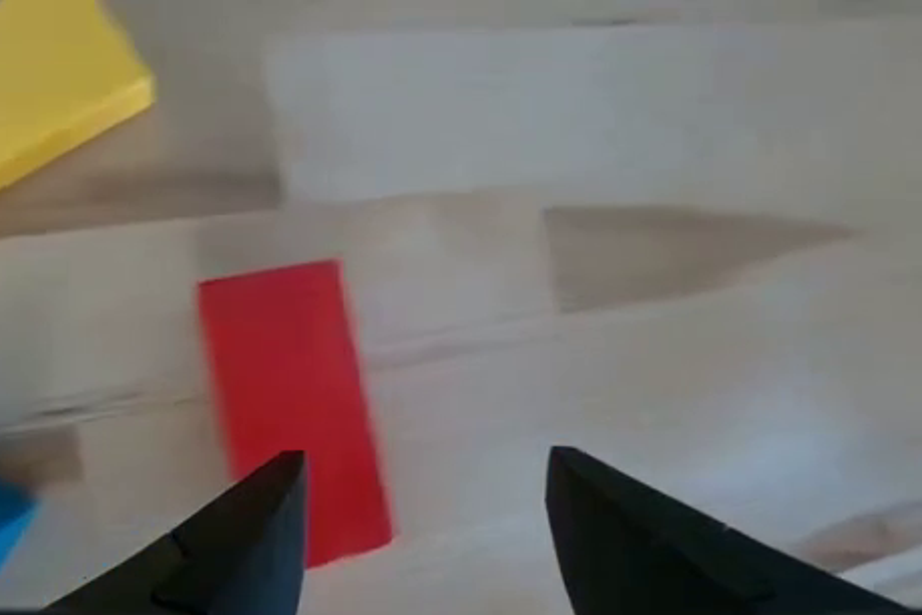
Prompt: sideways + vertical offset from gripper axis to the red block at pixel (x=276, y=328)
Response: left: 2.9 centimetres and up: 1.6 centimetres

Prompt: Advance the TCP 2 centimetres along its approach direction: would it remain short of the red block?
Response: yep

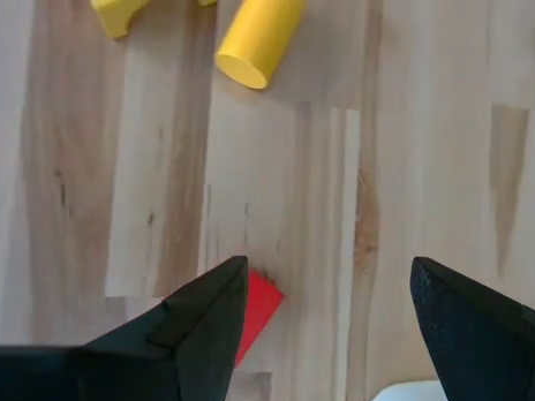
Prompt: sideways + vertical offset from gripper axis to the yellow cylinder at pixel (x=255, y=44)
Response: left: 3.3 centimetres and up: 7.0 centimetres

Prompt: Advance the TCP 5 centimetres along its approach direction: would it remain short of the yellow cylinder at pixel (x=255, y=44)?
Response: yep

